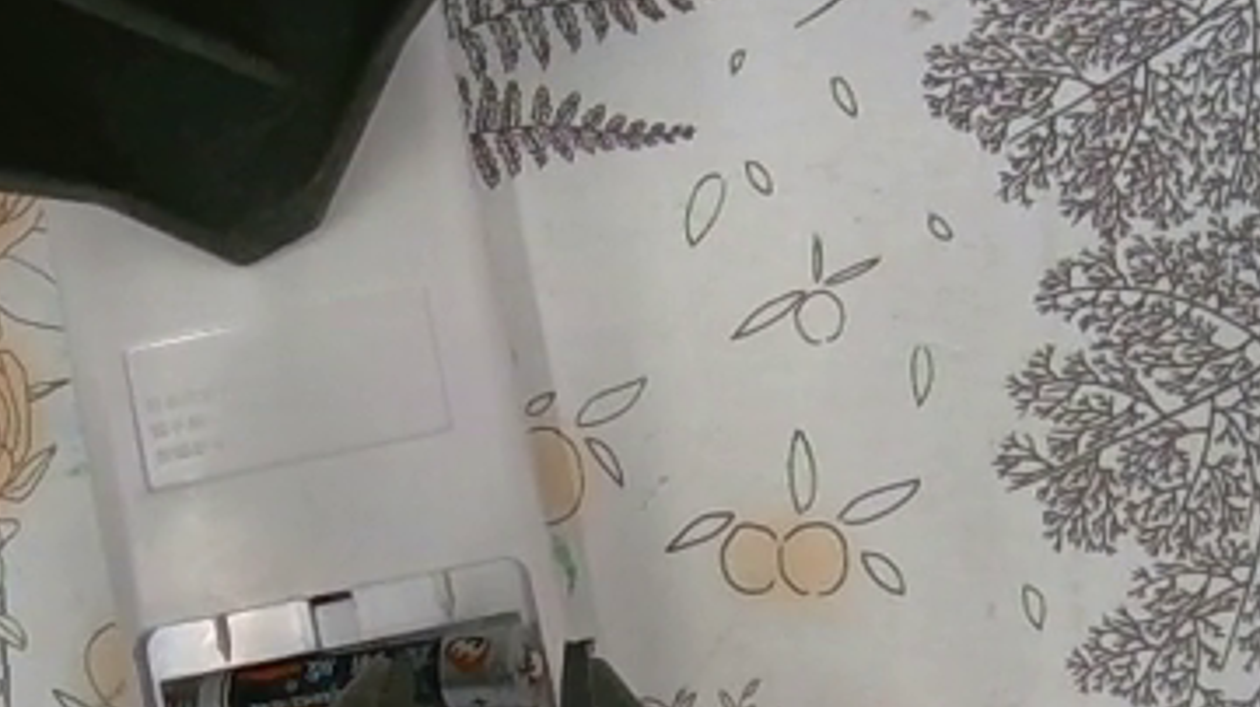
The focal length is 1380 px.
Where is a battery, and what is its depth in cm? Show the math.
Location: (470, 670)
Edge pixels: (169, 706), (537, 660)
Size in the image = sqrt((537 - 169)**2 + (706 - 660)**2) = 371 px
True size ~ 4.5 cm
Depth = focal length * true size / size in the image = 1380 * 4.5 / 371 = 16.7 cm
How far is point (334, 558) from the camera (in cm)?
16.5
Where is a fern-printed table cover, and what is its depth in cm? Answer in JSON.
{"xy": [1037, 92], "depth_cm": 17.9}
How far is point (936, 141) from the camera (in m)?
0.18
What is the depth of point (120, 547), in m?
0.17
